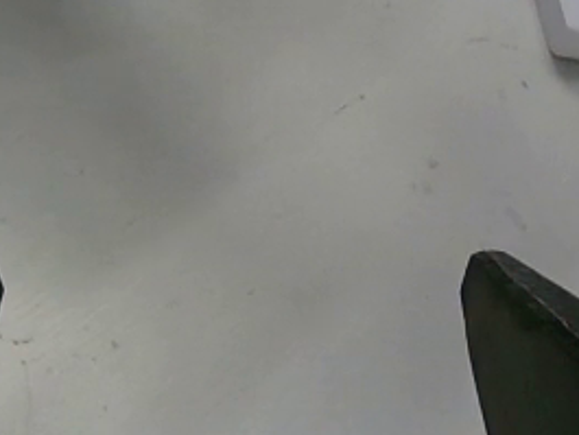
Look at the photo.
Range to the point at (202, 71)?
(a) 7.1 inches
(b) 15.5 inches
b
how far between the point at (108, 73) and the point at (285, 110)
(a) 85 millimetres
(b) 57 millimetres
a
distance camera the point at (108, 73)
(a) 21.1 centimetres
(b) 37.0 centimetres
b
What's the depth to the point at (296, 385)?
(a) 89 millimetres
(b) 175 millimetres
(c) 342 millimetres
c
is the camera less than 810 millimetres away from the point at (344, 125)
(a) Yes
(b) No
a
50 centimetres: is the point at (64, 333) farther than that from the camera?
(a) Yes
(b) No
b
